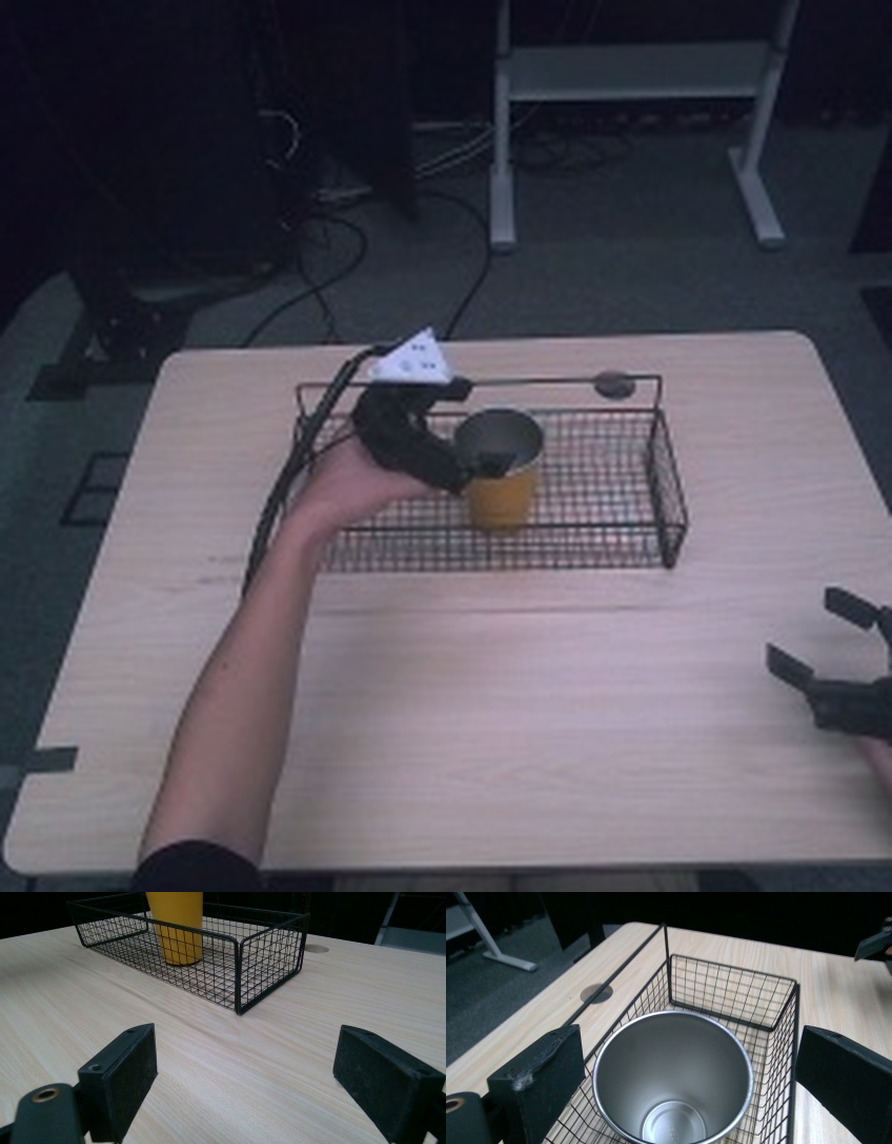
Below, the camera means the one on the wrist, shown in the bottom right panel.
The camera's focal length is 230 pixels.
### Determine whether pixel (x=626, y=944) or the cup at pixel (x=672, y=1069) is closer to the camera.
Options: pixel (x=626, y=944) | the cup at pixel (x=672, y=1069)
the cup at pixel (x=672, y=1069)

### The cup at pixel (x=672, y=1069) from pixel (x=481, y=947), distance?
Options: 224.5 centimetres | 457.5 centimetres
224.5 centimetres

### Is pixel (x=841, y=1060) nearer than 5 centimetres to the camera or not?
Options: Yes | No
No

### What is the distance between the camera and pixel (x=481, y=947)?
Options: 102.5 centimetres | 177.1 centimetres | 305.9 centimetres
177.1 centimetres

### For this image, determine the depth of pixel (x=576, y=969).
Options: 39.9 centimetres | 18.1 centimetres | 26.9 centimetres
39.9 centimetres

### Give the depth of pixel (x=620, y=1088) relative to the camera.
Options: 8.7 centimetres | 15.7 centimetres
15.7 centimetres

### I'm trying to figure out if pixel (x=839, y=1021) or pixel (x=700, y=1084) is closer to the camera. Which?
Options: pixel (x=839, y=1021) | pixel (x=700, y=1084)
pixel (x=700, y=1084)

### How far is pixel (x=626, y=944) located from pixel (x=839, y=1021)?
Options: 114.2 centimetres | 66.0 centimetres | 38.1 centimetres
38.1 centimetres

